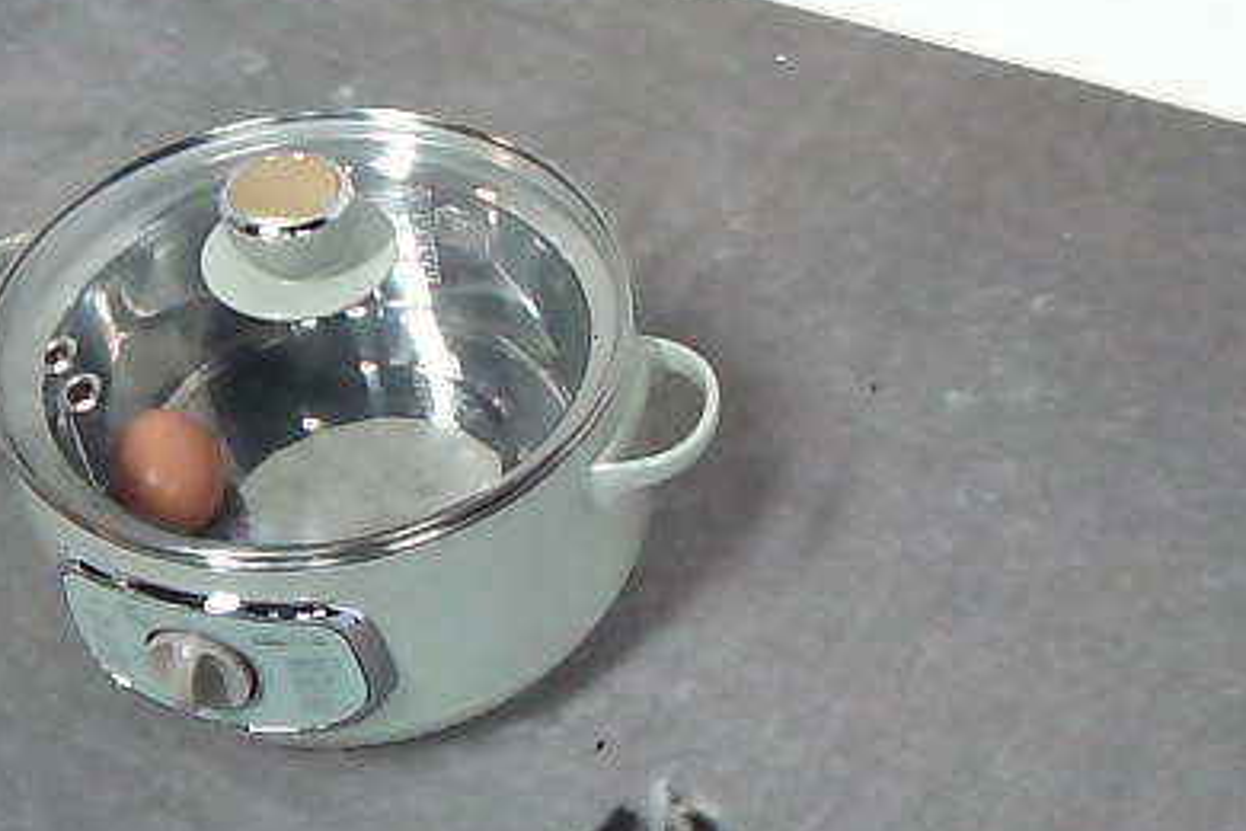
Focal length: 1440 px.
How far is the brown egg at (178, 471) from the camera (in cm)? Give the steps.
True size: about 4.5 cm
Endpoints: (120, 465), (228, 476)
Apparent size = sqrt((228 - 120)^2 + (476 - 465)^2) = 109 px
Distance = focal length * true size / apparent size = 1440 * 4.5 / 109 = 59.4 cm
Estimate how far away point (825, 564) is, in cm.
63.1
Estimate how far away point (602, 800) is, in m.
0.563
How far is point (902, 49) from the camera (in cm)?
85.2
